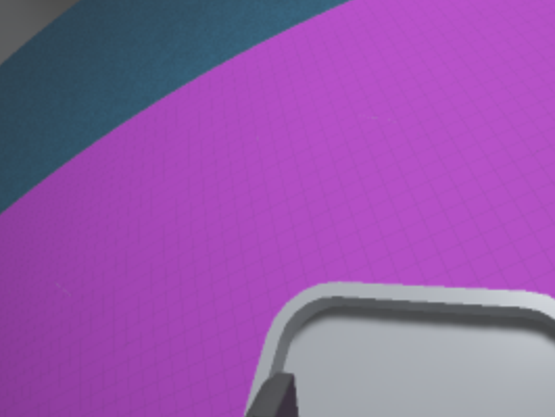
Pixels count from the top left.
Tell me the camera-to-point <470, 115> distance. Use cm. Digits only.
29.8

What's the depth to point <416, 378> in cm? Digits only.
21.6

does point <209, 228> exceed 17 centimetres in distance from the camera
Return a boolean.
true

